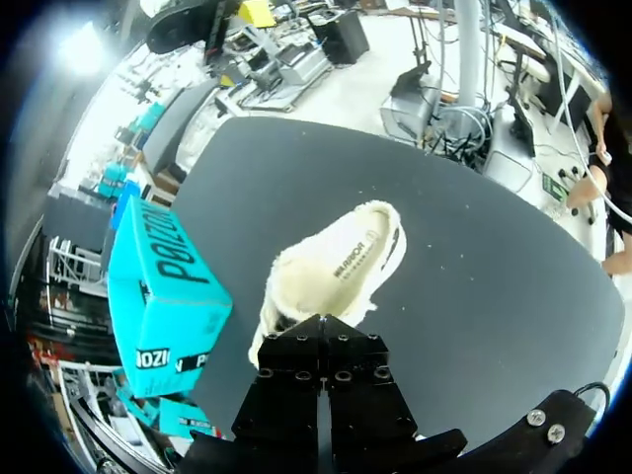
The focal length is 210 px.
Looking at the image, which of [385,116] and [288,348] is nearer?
[288,348]

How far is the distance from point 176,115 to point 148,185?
1.942 feet

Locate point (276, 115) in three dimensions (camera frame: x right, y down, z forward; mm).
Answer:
(-425, -1177, 1620)

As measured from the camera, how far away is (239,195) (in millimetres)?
386

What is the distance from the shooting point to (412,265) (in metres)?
0.24

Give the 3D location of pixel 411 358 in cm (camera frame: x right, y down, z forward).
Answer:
(10.6, 13.8, 20.6)

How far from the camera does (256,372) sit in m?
0.28

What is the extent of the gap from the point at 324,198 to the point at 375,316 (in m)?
0.18

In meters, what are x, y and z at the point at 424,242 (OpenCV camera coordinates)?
(0.126, -0.001, 0.237)

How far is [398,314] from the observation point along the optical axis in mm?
228

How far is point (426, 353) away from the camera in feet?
0.66

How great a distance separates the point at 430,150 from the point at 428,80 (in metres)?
0.43

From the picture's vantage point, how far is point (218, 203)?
16.09 inches

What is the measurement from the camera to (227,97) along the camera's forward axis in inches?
36.90

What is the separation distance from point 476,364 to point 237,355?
36.0 cm

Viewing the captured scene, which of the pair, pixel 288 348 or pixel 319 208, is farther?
pixel 319 208

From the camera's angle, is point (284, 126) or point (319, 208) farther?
point (284, 126)

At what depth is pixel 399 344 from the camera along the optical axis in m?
0.22

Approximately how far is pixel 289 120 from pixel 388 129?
76.9 cm

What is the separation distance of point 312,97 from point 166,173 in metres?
1.34

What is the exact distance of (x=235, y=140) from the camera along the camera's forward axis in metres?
0.46

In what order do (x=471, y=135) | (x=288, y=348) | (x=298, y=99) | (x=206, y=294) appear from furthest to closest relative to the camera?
(x=298, y=99)
(x=471, y=135)
(x=206, y=294)
(x=288, y=348)

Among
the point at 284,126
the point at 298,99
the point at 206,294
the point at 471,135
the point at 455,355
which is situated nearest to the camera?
the point at 455,355
